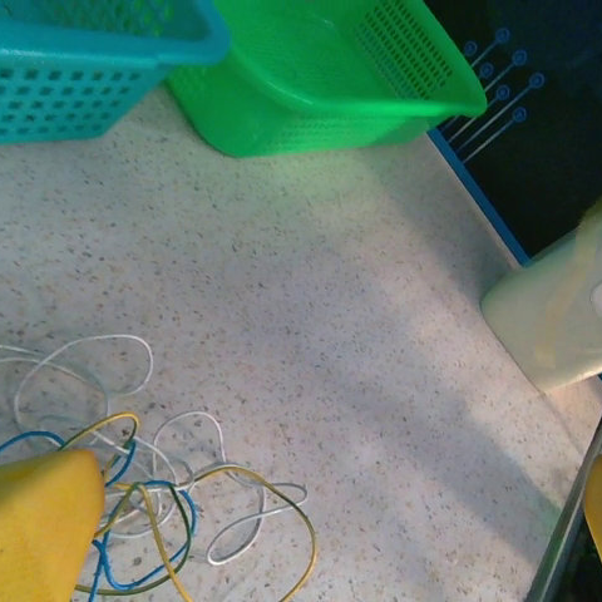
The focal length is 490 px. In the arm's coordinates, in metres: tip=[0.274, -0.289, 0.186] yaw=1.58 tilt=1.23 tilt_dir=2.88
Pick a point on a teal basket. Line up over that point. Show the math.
Teal basket: pixel (10, 90)
Going straight down, the gripper lands at: (96, 583)
Gap right in the picture ≈ -0.111 m
Gap up in the picture ≈ 0.182 m
Picture right, in the arm's axes = (cos(yaw), sin(yaw)) = (cos(1.58), sin(1.58)) = (-0.009, 1.000)
Picture up, in the arm's axes = (-sin(yaw), cos(yaw)) = (-1.000, -0.009)
Move = gap right × picture right + gap up × picture up = -0.111 × (-0.009, 1.000) + 0.182 × (-1.000, -0.009) = (-0.181, -0.113) m
Goal = tip + move = (0.274, -0.289) + (-0.181, -0.113) = (0.093, -0.402) m
Length of the move = √((-0.181)² + (-0.113)²) = 0.213 m
Already lined up (within 0.02 m)? 0.213 ≥ 0.02, so no
